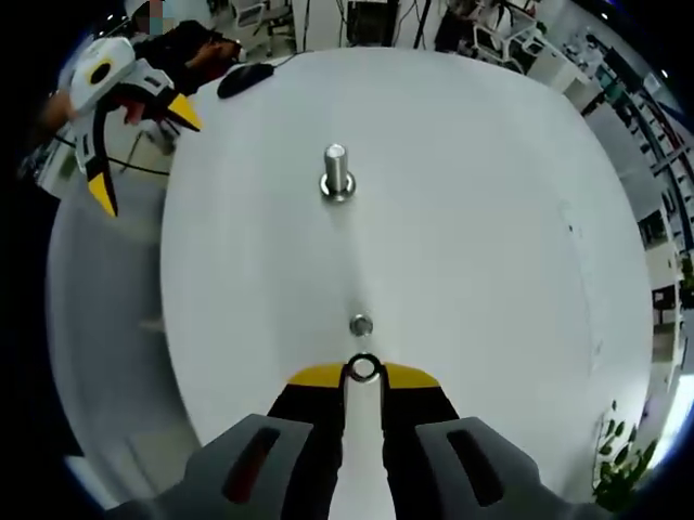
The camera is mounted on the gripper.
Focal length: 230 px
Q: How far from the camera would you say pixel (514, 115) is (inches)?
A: That's 11.6 inches.
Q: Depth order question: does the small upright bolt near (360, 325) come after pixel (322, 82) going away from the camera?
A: no
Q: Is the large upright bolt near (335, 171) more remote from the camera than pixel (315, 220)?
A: no
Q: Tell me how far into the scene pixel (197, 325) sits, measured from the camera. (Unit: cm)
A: The camera is 19.5 centimeters from pixel (197, 325).
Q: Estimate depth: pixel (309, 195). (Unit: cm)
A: About 23.0 centimeters from the camera.
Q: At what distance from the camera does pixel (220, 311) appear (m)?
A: Estimated at 0.200 meters.
